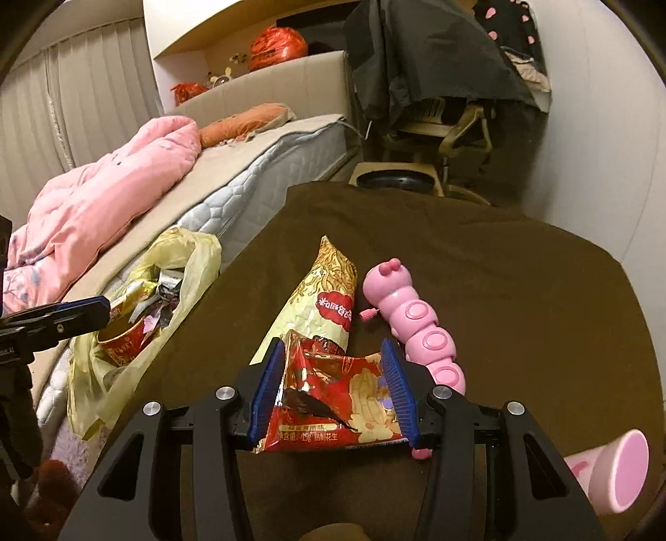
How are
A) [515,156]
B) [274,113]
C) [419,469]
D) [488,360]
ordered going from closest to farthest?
[419,469] < [488,360] < [274,113] < [515,156]

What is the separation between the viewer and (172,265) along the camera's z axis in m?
0.315

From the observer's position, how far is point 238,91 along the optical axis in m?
1.072

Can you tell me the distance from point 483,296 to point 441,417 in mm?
169

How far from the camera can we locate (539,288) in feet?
0.652

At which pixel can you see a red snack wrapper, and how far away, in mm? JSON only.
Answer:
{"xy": [333, 408], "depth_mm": 113}

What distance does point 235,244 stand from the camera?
0.532 metres

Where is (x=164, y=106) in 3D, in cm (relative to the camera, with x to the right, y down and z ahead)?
(-133.2, -136.6, 134.4)

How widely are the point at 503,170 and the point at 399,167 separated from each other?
82.4cm

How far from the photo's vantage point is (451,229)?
26.9 cm

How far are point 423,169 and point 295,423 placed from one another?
0.980m

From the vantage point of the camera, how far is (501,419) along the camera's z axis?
61 mm

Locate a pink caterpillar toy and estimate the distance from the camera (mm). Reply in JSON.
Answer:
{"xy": [421, 328], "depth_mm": 158}

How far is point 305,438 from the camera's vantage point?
10.5 centimetres

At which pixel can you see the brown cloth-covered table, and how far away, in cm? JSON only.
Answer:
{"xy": [520, 269], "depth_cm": 21.8}

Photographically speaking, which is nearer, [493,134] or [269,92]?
[493,134]

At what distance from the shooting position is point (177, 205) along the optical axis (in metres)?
0.451

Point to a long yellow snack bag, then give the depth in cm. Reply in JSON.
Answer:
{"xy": [324, 300], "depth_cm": 17.4}

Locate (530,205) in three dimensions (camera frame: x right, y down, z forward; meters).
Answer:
(1.040, -0.394, 1.023)

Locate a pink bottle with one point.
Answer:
(615, 470)

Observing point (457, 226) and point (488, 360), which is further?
point (457, 226)

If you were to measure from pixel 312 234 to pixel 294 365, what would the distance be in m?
0.177
